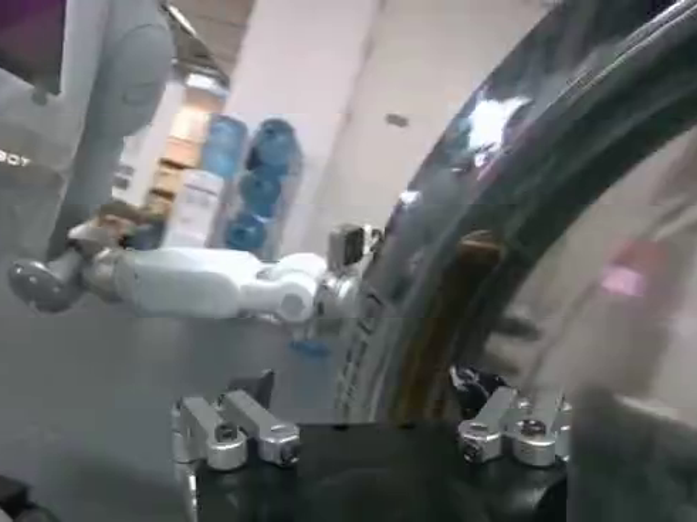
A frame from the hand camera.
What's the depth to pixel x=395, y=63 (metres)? 3.33 metres from the camera.
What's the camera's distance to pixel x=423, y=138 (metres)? Pixel x=423, y=138 sits about 3.35 metres away.
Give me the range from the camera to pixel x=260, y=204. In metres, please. 2.93 metres from the camera.
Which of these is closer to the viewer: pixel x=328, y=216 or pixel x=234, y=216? pixel x=234, y=216
